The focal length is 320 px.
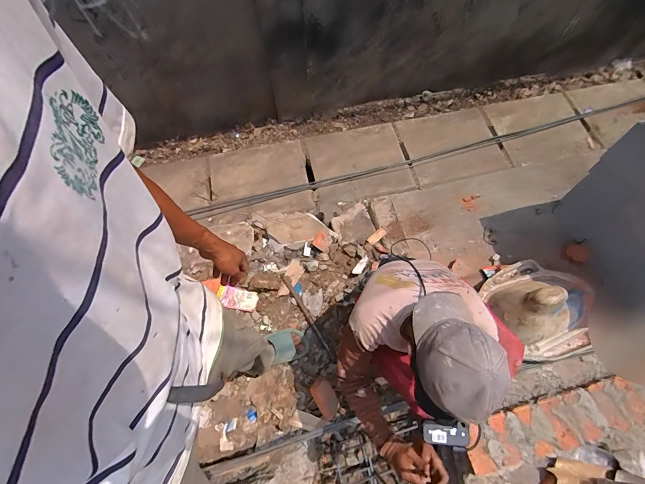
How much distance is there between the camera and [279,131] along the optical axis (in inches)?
81.22

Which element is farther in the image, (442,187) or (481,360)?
(442,187)

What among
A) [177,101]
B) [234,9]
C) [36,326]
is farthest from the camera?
[177,101]

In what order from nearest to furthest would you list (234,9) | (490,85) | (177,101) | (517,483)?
(517,483), (234,9), (177,101), (490,85)

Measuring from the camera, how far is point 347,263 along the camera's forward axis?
154.4 cm

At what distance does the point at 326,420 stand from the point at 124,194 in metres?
1.285

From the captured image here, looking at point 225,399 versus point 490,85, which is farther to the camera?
point 490,85

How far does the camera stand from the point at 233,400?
1.270 m

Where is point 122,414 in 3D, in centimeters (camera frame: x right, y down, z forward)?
(-19.6, 16.9, 31.3)

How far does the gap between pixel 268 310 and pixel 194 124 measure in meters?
1.290

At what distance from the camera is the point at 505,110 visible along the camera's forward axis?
2023 mm

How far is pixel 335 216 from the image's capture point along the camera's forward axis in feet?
5.628

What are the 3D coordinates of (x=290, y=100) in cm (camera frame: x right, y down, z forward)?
(-19.4, -86.5, 194.8)

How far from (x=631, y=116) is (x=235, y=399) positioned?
8.890 ft

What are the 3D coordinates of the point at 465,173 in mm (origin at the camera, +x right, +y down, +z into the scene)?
(817, -392, 1826)

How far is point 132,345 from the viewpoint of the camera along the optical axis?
292 mm

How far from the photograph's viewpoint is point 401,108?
2.077 metres

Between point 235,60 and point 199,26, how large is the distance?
0.243 meters

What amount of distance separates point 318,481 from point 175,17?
6.845 feet

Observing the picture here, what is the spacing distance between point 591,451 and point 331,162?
1.736m

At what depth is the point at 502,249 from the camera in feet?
4.999

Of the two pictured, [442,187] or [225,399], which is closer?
[225,399]

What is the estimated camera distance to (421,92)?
6.960 feet
